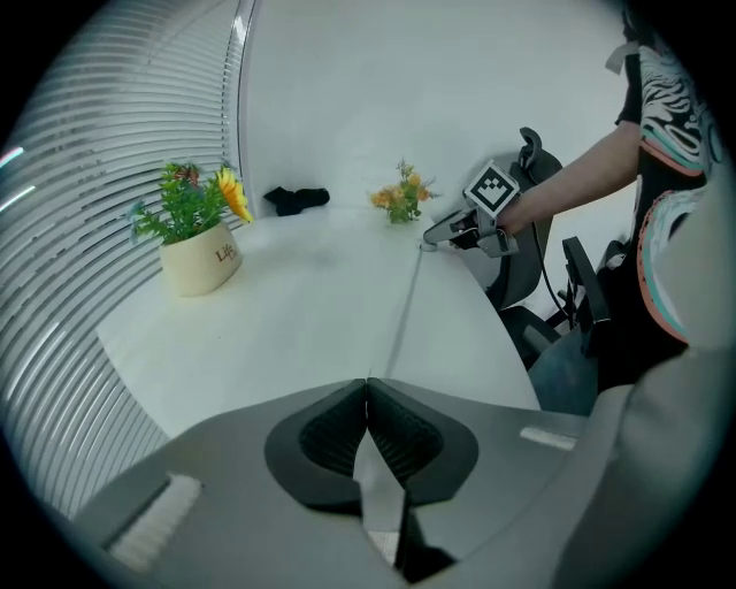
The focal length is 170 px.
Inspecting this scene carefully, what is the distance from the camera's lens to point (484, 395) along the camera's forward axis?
121mm

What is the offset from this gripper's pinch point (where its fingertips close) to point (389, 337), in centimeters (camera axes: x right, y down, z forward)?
(1.4, -0.9, 5.9)

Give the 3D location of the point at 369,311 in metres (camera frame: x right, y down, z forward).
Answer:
(0.002, 0.021, 0.197)

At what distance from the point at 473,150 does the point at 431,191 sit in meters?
0.245

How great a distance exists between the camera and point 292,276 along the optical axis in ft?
0.793

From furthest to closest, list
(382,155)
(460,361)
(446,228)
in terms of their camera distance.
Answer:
(382,155) > (446,228) > (460,361)

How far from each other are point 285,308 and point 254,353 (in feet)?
0.207

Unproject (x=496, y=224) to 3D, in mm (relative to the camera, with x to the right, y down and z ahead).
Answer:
(215, -114, 241)

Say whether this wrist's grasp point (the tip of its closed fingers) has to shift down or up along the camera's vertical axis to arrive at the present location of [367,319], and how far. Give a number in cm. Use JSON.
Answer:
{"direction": "up", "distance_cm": 2.5}

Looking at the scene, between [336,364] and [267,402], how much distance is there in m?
0.066

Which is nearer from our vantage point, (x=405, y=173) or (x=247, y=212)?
(x=247, y=212)

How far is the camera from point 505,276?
460 millimetres

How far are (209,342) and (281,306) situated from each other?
0.087 m

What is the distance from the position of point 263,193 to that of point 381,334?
0.641 m

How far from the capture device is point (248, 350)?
14.0 centimetres

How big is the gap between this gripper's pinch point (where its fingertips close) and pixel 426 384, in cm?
5.1

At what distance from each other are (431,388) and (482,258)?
726 millimetres

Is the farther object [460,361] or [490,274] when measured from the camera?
[490,274]

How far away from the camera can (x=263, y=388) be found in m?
0.115

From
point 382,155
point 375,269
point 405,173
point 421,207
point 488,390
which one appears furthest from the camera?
point 421,207

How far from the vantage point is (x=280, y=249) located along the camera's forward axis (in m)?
0.318

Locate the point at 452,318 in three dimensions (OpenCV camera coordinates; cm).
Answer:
(10.3, 3.0, 19.6)

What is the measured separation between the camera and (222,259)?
0.676ft

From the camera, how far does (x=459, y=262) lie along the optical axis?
32.9cm

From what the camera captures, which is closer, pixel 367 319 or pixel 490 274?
pixel 367 319

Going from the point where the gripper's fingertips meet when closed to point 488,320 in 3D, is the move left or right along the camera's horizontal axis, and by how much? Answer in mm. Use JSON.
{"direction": "right", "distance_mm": 148}

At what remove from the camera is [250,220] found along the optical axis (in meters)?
0.184
